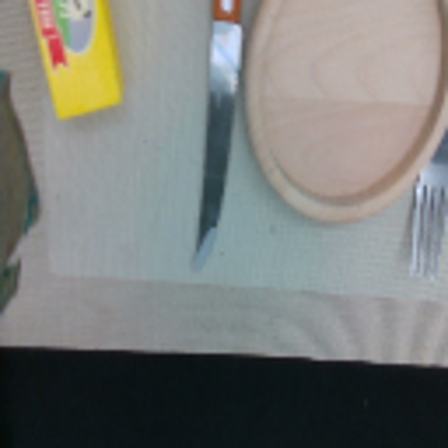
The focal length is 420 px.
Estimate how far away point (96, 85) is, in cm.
23.8
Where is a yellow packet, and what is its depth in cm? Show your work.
Pixel: (78, 43)
Endpoints: (43, 61), (115, 44)
Apparent size = sqrt((115 - 43)^2 + (61 - 44)^2) = 74 px
Real size ≈ 4.0 cm
Depth = focal length * real size / apparent size = 420 * 4.0 / 74 = 22.7 cm
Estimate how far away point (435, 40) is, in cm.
24.2
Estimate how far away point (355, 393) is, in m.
0.32
